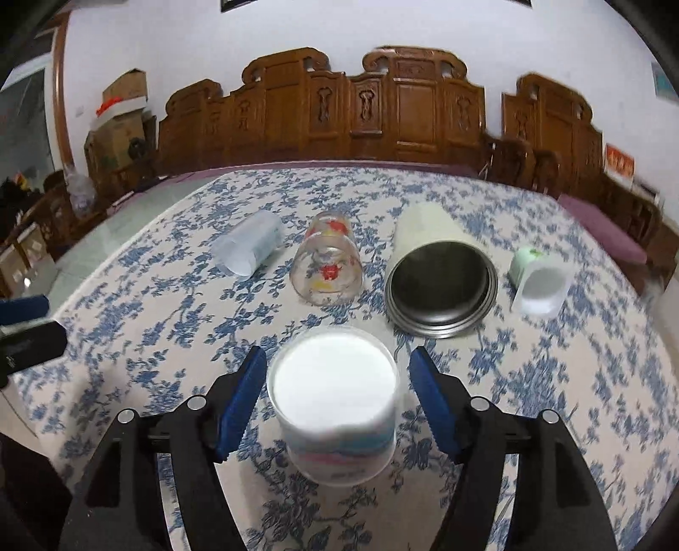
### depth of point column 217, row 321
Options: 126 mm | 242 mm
242 mm

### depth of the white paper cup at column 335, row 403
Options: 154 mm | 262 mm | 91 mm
91 mm

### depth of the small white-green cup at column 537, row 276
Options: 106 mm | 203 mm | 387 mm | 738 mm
203 mm

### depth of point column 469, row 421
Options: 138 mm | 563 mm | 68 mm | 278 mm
68 mm

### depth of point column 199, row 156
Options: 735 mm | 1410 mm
1410 mm

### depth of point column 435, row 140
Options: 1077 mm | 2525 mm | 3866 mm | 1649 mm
1077 mm

